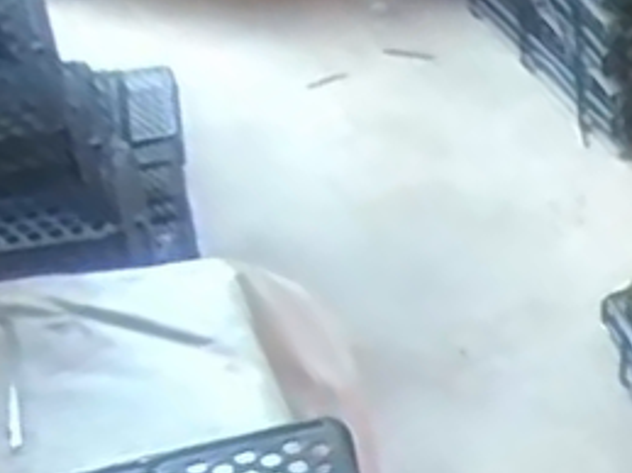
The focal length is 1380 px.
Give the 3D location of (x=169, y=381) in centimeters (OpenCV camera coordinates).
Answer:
(-7.0, 7.1, 69.1)

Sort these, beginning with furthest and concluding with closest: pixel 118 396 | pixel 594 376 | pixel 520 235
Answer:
pixel 520 235
pixel 594 376
pixel 118 396

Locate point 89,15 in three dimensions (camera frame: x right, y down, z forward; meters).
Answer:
(-0.428, -0.424, 2.860)

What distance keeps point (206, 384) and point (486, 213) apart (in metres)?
1.236

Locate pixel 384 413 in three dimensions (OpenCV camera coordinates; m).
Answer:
(0.074, 0.193, 1.518)

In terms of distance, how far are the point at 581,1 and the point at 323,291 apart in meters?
0.639

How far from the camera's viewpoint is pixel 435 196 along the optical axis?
1903mm

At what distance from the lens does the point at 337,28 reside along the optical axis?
8.791 ft

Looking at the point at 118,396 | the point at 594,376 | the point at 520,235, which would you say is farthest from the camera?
the point at 520,235

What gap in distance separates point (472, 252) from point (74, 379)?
1137 mm

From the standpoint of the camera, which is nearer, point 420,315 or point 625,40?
point 420,315

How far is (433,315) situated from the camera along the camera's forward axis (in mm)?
1687

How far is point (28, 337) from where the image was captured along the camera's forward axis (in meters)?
0.747

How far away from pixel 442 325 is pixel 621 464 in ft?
1.088

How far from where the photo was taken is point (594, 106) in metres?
1.977

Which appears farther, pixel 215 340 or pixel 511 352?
pixel 511 352

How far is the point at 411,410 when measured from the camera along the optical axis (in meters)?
1.530

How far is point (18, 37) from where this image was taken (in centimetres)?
85.1

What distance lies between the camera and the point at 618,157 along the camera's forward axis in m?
1.951

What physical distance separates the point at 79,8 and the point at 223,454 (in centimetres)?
246.4

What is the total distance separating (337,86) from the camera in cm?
231.6

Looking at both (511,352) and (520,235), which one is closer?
(511,352)

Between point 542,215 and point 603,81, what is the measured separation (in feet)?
0.676
